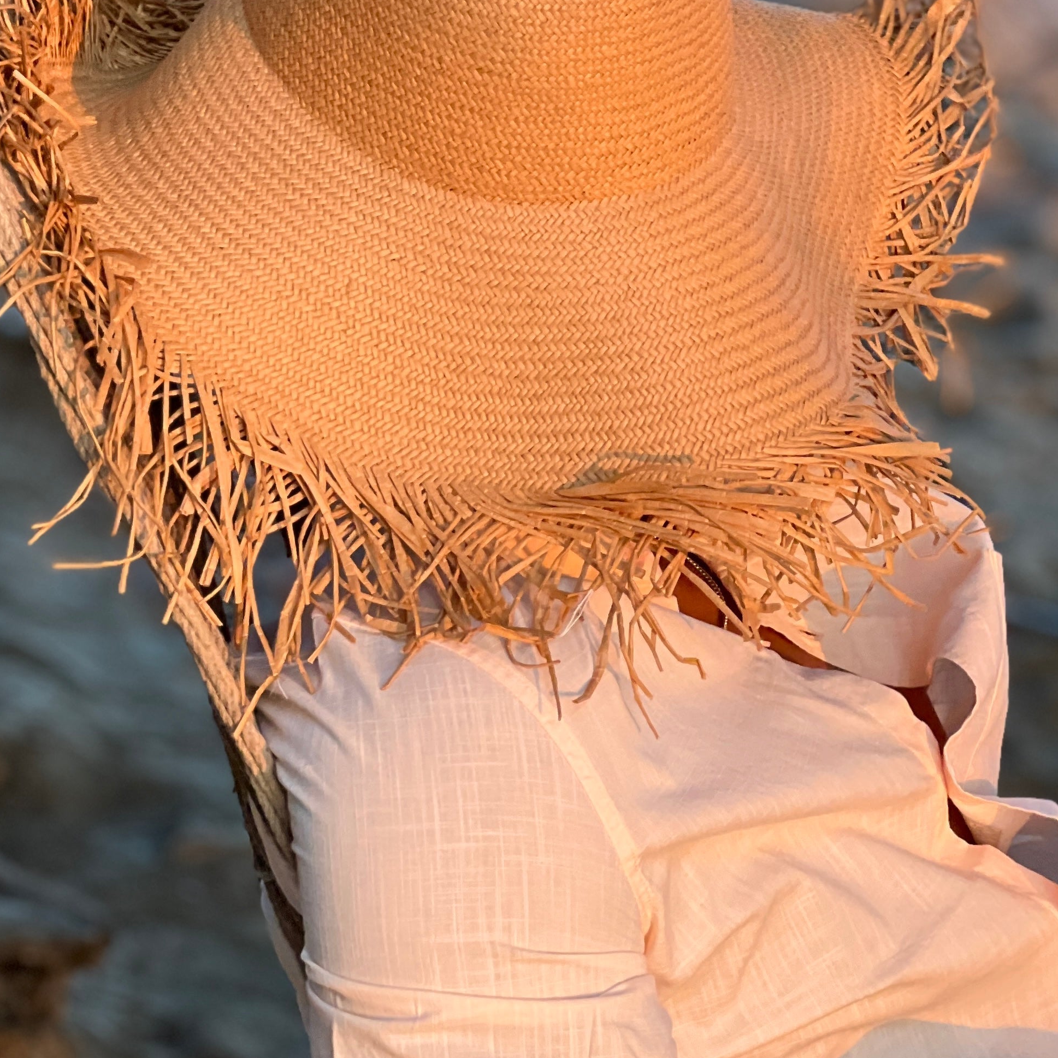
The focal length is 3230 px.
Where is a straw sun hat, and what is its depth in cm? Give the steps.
Location: (489, 210)
Edges: (1, 29), (927, 359)
Size in pixels = √((927 − 1)² + (359 − 29)²) = 983 px
True size ≈ 39.0 cm
Distance from the camera = focal length × true size / size in pixels = 3230 × 39.0 / 983 = 128.1 cm
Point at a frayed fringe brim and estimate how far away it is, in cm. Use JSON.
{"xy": [411, 524], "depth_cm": 125.7}
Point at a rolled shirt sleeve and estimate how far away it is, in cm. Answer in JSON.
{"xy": [462, 918], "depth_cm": 118.1}
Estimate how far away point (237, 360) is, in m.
1.26
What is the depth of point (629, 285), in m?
1.31
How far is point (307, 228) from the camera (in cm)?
127.3
